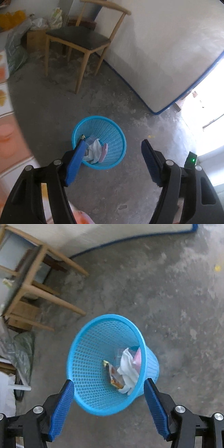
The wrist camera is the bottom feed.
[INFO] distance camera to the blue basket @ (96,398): 37.8 cm
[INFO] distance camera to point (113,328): 46.3 cm
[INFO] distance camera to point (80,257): 111.9 cm
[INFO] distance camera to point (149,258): 63.2 cm
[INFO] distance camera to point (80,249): 103.2 cm
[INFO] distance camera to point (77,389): 37.4 cm
